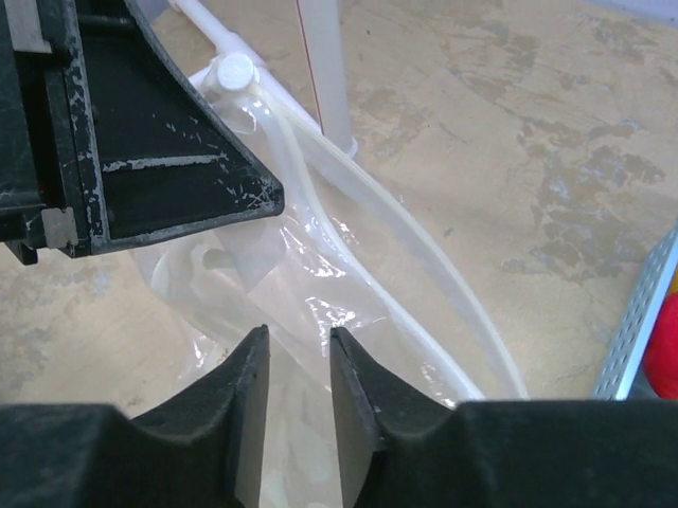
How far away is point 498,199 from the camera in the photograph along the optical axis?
16.82 inches

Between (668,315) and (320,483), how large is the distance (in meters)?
0.25

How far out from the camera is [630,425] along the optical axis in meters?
0.04

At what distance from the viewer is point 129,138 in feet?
0.44

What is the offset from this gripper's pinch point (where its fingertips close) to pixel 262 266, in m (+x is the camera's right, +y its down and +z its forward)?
(-0.020, -0.023, 0.048)

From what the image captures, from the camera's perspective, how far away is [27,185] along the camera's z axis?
0.10 metres

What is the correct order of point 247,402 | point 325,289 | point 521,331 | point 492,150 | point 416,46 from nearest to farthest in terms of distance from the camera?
point 247,402 → point 325,289 → point 521,331 → point 492,150 → point 416,46

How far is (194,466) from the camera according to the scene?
45 mm

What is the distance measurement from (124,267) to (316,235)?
31.1cm

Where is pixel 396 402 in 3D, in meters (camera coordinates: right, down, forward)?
(0.010, 0.027, 0.083)

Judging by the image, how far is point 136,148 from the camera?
5.41 inches

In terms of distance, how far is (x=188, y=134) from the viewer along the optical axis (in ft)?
0.49

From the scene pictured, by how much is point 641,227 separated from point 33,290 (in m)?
0.56

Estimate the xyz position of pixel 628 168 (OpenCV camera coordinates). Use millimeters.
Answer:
(259, -76, 431)

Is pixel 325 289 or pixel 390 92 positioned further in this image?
pixel 390 92

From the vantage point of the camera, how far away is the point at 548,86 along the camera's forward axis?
481mm

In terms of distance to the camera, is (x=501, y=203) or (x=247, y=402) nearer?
(x=247, y=402)

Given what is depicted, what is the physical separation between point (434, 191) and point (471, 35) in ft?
0.70

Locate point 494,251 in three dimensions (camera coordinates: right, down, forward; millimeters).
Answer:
(132, -2, 405)

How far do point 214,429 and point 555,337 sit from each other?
0.36 meters

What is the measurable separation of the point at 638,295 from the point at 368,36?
0.39m

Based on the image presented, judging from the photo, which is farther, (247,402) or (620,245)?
(620,245)

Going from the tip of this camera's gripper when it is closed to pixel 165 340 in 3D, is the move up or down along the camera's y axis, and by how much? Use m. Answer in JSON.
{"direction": "down", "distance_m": 0.048}

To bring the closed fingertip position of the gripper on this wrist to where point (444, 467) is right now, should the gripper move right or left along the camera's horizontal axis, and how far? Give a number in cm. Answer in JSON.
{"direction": "right", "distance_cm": 2.3}

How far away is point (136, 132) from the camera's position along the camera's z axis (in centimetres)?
13.7

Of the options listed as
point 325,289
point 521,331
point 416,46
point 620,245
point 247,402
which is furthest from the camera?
point 416,46

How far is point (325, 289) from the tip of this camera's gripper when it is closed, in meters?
0.05
